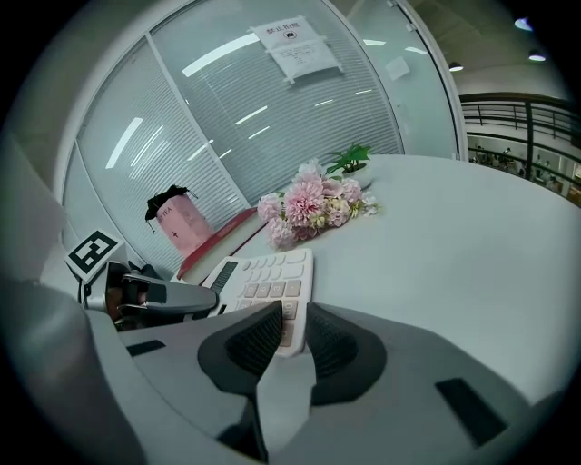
Q1. From the camera, how far is the calculator near (262, 280)? [inches] Leave out the unit.
A1. 5.7

Q2. From the camera, how far is the surface at (326, 208)? [inches] Leave out the unit.
A2. 7.4

Q3. From the camera, how far is the surface at (404, 150)? [inches] Leave out the unit.
A3. 28.3

